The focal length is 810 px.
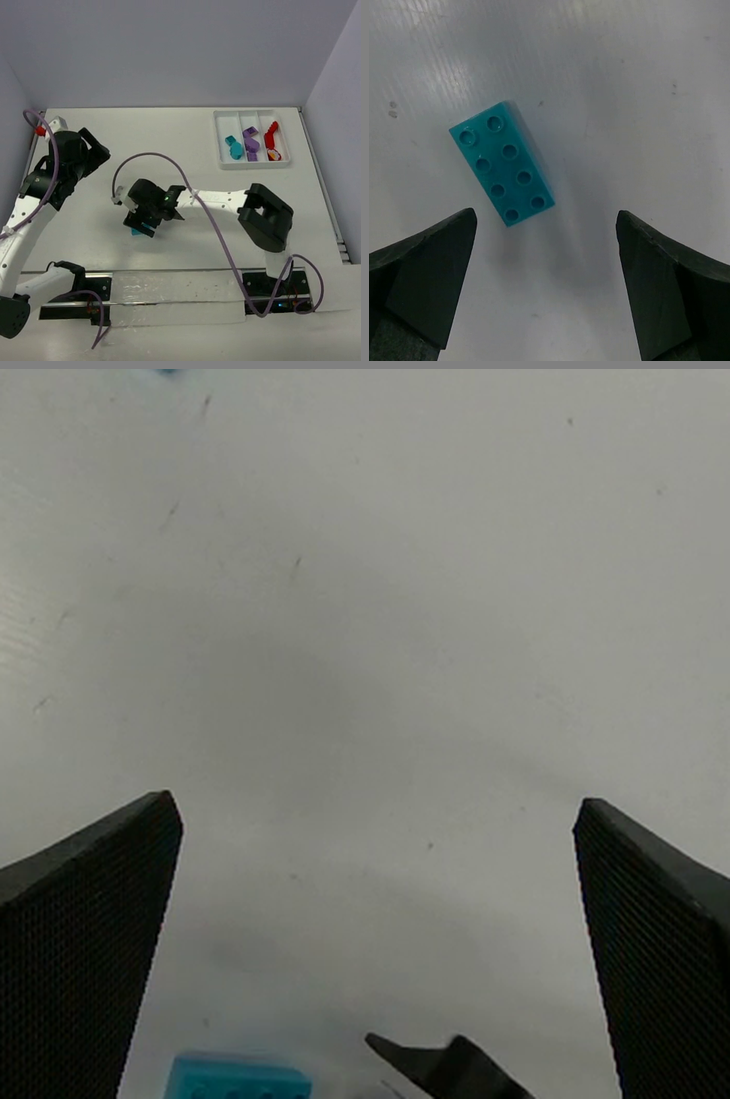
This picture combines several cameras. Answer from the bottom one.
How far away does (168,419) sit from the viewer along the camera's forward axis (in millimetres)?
373

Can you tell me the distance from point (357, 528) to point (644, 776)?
23.8 cm

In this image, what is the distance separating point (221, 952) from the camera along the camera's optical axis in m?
0.383

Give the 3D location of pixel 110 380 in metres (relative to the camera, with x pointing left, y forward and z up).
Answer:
(0.113, 0.362, 0.158)

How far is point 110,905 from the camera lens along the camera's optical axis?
0.121m

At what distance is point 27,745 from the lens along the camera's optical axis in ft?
1.139

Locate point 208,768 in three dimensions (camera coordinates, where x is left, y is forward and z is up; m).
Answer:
(0.072, 0.380, -0.016)

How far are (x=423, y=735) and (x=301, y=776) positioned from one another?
2.84 inches

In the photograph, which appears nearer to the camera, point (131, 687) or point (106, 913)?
point (106, 913)

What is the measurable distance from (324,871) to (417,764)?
75 millimetres

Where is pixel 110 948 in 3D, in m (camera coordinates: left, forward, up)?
(0.037, 0.121, -0.031)

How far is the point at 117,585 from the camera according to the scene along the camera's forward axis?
363 millimetres

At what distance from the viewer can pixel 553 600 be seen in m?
0.470

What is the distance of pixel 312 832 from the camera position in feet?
1.322

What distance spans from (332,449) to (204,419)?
66 millimetres

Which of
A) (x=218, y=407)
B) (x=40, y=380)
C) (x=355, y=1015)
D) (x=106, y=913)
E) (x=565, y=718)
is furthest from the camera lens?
(x=565, y=718)

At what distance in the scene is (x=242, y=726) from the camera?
387 millimetres

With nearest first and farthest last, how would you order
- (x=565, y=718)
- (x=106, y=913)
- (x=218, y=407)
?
(x=106, y=913) < (x=218, y=407) < (x=565, y=718)

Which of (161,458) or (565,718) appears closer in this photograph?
(161,458)

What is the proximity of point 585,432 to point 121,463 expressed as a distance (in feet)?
0.911

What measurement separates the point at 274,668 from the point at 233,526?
2.78 inches

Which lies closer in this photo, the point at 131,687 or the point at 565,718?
the point at 131,687

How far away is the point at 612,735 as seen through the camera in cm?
48.9
